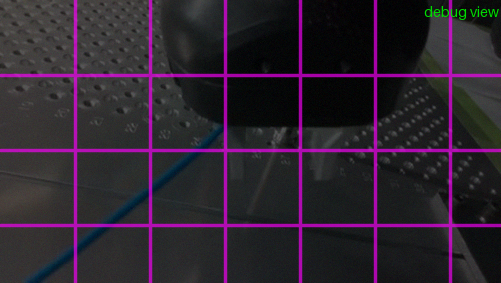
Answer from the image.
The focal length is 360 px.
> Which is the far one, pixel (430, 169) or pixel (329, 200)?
pixel (430, 169)
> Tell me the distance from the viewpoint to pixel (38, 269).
5.6 inches
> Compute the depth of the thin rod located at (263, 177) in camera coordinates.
8.7 inches
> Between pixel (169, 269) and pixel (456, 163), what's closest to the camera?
pixel (169, 269)
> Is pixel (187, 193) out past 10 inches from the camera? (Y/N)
N
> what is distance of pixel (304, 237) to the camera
7.6 inches
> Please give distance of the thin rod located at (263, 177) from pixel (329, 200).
1.7 inches
